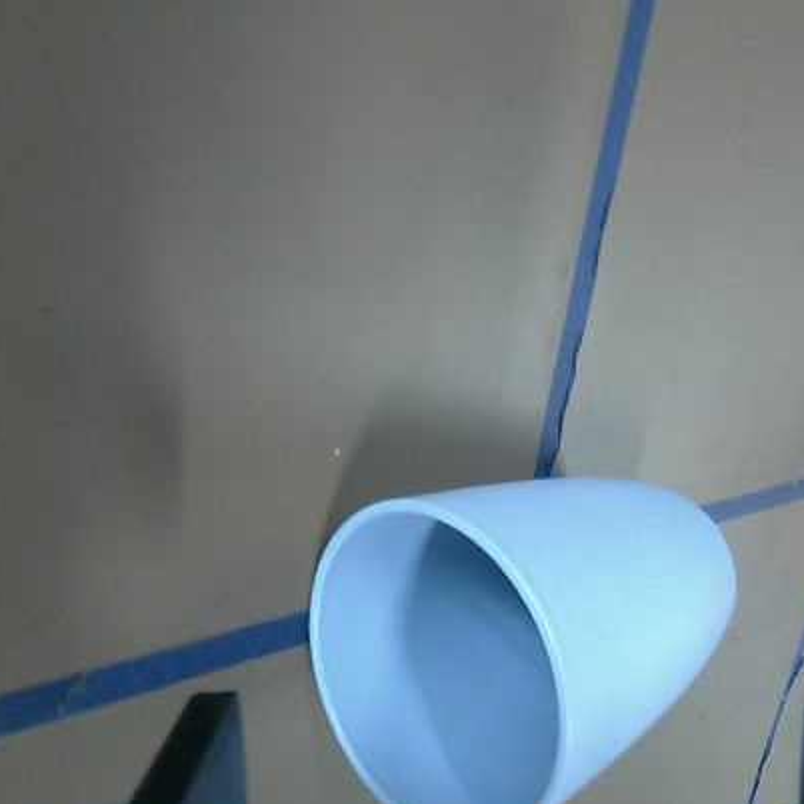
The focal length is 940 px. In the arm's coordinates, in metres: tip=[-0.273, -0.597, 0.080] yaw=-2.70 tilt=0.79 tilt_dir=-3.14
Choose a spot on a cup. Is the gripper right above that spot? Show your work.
Cup: pixel (519, 669)
Spot straight below the gripper: (249, 505)
Offset right in the picture ≈ 0.067 m
Offset up in the picture ≈ -0.075 m
Picture right, in the arm's axes = (cos(yaw), sin(yaw)) = (cos(-2.70), sin(-2.70)) = (-0.904, -0.427)
Picture up, in the arm's axes = (-sin(yaw), cos(yaw)) = (0.427, -0.904)
Move = offset right · picture right + offset up · picture up = 0.067 · (-0.904, -0.427) + (-0.075) · (0.427, -0.904) = (-0.093, 0.039) m
Target = tip + move = (-0.273, -0.597) + (-0.093, 0.039) = (-0.366, -0.558) m
Distance to move = √((-0.093)² + 0.039²) = 0.101 m
Lined up (within 0.02 m)? 0.101 ≥ 0.02, so no
